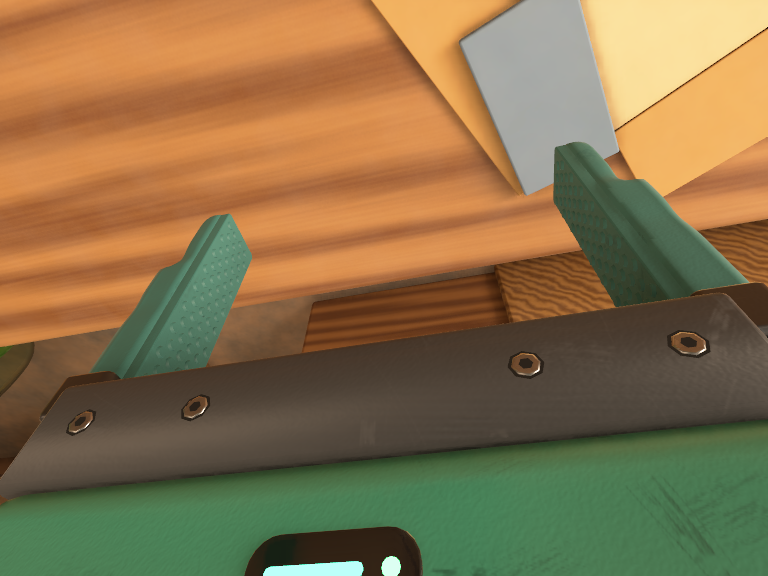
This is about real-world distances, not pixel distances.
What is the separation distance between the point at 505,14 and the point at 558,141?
0.343 feet

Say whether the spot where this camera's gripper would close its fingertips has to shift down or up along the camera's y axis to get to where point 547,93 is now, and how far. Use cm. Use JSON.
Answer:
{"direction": "up", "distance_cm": 11.8}

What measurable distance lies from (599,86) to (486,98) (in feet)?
0.272

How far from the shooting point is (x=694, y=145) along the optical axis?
1.158 feet

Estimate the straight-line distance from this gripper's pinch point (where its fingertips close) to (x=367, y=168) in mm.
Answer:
238

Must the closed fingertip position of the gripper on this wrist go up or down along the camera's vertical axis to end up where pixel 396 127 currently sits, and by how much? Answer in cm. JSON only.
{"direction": "up", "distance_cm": 10.4}

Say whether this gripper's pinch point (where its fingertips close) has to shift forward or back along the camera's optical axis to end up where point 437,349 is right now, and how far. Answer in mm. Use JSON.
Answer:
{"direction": "back", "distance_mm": 85}

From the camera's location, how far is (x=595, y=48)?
1.019ft

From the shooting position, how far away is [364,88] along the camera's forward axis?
333 mm

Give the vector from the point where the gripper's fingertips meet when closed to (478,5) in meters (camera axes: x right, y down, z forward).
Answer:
(0.063, -0.166, 0.144)

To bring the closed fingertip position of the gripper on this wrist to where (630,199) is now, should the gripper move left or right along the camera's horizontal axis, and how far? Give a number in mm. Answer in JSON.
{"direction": "right", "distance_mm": 58}

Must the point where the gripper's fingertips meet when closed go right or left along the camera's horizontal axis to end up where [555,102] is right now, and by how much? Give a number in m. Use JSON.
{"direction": "right", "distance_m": 0.129}

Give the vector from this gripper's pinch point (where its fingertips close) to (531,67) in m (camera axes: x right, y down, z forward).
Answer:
(0.105, -0.132, 0.161)

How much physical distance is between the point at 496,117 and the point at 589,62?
7.2 cm

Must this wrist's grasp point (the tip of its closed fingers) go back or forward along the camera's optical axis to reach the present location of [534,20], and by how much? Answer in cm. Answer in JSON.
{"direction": "forward", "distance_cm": 14.2}

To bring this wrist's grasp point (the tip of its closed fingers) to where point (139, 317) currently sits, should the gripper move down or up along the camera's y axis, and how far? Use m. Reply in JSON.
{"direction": "down", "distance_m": 0.036}

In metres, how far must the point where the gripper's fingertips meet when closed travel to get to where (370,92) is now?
0.224

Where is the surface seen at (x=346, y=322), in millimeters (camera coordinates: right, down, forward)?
(-115, 106, 1311)

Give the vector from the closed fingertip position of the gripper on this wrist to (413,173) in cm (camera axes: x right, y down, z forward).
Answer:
(2.4, -7.3, 22.8)

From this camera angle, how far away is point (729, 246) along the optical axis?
115.8cm
